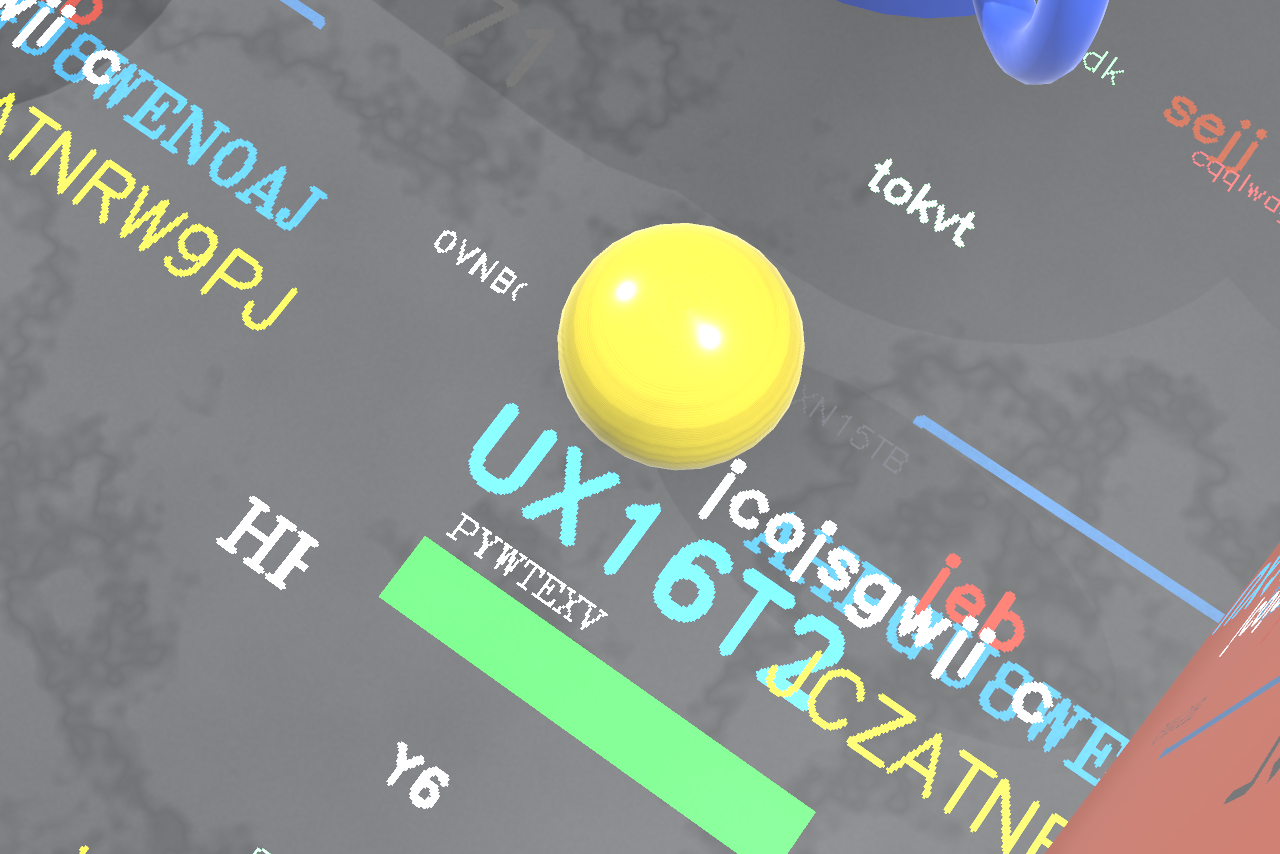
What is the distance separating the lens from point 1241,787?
20.8 cm

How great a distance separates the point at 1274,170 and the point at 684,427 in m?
0.123

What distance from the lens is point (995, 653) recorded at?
0.357 metres

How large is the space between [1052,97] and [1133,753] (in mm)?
122

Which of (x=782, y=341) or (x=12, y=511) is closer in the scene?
(x=782, y=341)

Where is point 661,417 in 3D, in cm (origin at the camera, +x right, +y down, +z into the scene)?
(0.3, -0.1, 33.5)

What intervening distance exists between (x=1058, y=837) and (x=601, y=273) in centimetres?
11.5

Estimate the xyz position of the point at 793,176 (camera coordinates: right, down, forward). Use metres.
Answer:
(0.027, -0.044, 0.382)

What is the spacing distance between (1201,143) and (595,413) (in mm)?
124

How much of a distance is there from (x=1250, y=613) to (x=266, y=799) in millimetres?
156

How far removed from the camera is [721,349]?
0.332 metres

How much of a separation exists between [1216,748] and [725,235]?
0.428ft

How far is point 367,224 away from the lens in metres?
0.379

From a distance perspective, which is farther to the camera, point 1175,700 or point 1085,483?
point 1085,483

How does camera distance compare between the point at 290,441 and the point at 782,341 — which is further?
the point at 290,441

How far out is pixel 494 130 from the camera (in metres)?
0.384

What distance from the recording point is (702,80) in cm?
38.7

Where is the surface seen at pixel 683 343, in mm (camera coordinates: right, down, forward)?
(7, -13, 331)

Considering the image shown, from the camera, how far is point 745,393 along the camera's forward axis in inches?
13.22

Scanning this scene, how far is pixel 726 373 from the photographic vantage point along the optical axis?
33.3 cm

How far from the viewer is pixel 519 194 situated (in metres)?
0.381
